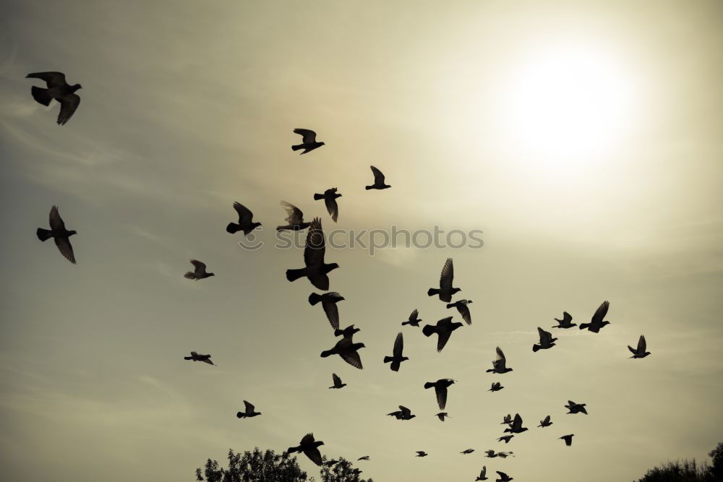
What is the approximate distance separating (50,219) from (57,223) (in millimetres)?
260

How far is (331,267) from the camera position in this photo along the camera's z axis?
758 inches

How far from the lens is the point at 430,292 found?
24.5 m

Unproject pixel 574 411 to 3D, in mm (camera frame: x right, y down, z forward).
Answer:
(11044, 8850, 31734)

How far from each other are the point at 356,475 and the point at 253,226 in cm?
4458

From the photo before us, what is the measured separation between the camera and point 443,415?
1233 inches

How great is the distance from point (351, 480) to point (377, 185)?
42.0 m

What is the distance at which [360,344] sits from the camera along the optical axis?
2250 centimetres

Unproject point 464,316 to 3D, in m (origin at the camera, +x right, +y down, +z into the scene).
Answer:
(4.36, 3.18, 25.88)

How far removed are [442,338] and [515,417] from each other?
1097 centimetres

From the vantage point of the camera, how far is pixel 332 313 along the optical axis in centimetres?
2100

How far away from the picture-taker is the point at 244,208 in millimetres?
23641

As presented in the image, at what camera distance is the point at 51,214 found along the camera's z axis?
21.7 meters

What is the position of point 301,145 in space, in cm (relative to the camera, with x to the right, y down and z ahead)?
(-248, -392, 2516)

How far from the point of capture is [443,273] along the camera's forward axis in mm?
24922

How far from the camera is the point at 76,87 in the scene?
19188mm
